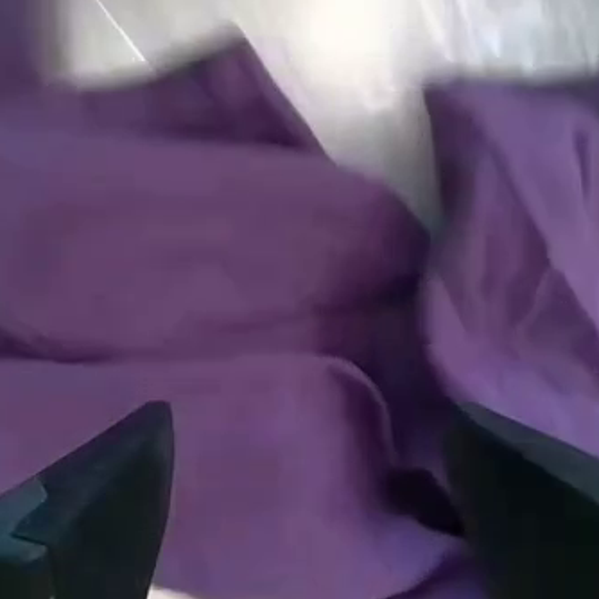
Query: What's the lateral misalignment of the purple towel @ 36,253 relative to the jaws?
Result: left: 72 mm
Query: how far ahead of the gripper tips is the purple towel @ 36,253 along its axis
Result: ~60 mm
